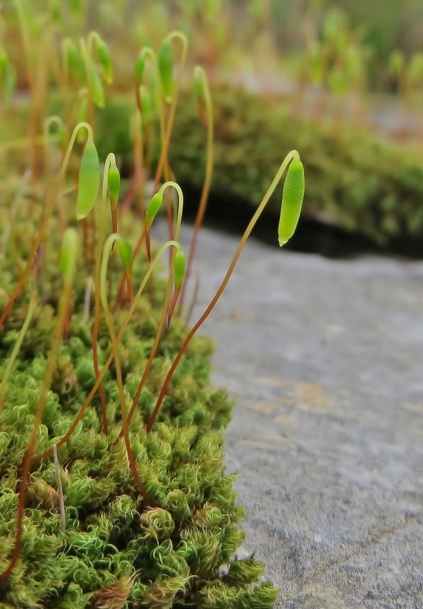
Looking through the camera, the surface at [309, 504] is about 3.9 cm away.
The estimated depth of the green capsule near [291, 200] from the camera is 3.2 cm.
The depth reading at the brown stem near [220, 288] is 3.3 cm.
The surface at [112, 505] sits 3.4 cm from the camera.
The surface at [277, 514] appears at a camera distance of 3.8 cm.
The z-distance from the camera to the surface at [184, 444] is 3.7 cm.
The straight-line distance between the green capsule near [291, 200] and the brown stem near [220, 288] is 0.4 cm.
